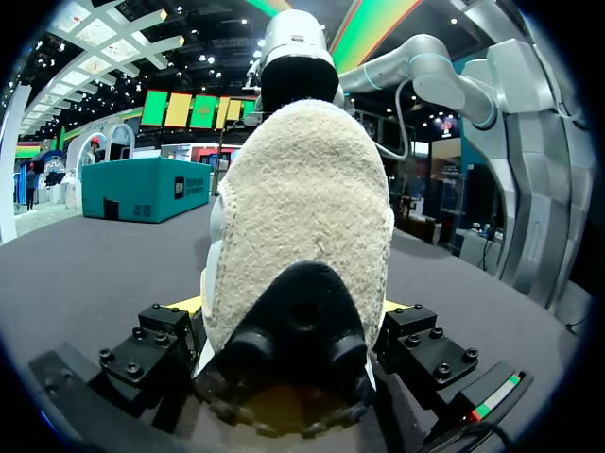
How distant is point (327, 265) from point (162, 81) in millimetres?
7596

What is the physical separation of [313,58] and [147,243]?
1.013ft

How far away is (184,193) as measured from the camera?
1.537ft

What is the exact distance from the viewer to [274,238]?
62 millimetres

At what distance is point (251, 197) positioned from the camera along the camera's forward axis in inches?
2.52

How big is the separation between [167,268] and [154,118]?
7152 mm

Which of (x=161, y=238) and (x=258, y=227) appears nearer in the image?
(x=258, y=227)

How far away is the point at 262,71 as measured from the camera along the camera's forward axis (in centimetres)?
12.8

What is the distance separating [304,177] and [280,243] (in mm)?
23

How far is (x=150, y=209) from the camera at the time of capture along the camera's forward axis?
0.337 metres

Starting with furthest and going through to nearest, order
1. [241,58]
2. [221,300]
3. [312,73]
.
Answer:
[241,58] > [312,73] > [221,300]

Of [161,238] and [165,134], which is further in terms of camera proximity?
[165,134]

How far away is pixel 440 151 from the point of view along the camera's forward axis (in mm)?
3348

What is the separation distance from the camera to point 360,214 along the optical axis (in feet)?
0.212

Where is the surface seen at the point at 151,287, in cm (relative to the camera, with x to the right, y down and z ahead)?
(-13.3, 5.7, 14.3)

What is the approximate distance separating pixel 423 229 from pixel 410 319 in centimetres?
358.2

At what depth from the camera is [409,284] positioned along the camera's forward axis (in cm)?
20.2

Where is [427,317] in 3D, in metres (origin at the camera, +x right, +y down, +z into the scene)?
(0.055, 0.038, 0.064)

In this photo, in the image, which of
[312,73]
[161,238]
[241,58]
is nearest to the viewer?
[312,73]

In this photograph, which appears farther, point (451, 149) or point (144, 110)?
point (144, 110)

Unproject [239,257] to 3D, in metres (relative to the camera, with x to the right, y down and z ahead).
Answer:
(-0.018, 0.010, 0.061)

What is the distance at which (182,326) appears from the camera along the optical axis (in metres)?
0.064

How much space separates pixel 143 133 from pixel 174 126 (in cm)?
118.4
